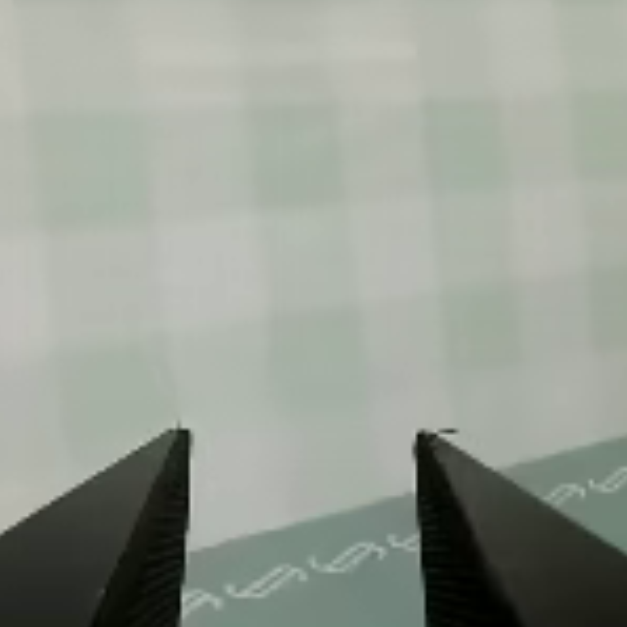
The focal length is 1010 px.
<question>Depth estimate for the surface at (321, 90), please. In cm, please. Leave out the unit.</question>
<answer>38.0</answer>
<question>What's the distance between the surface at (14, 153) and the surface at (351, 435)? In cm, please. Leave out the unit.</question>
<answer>15.8</answer>
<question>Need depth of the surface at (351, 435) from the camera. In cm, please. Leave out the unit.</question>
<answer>38.2</answer>
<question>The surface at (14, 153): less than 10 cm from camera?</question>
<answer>nope</answer>
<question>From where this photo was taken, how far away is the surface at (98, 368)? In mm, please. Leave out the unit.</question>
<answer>337</answer>
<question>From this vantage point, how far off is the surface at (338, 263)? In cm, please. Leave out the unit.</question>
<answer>38.1</answer>
